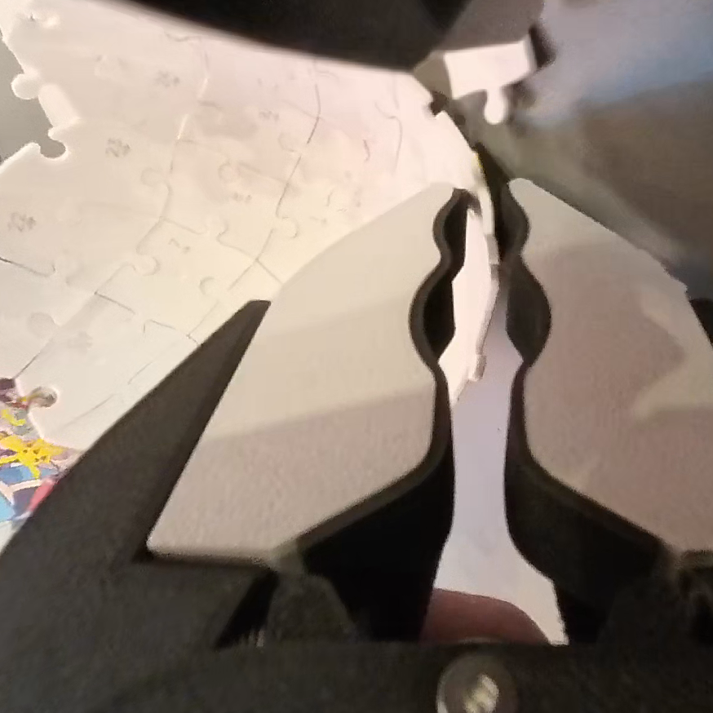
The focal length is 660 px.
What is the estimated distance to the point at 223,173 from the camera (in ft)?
0.576

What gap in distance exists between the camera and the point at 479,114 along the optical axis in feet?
0.434

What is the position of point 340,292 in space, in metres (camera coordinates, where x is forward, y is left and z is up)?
(0.098, 0.001, 0.010)

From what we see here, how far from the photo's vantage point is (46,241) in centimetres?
17.5

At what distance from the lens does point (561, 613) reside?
8.09 inches

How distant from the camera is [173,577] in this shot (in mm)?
70

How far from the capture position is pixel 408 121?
0.465 feet

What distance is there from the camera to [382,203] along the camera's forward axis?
0.166 meters

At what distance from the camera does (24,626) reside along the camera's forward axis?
0.069 meters

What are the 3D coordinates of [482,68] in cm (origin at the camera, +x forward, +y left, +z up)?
(12.2, -2.5, 5.8)

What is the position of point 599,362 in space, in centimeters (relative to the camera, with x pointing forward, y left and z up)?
(8.0, -3.1, 0.0)

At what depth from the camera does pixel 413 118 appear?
0.140m
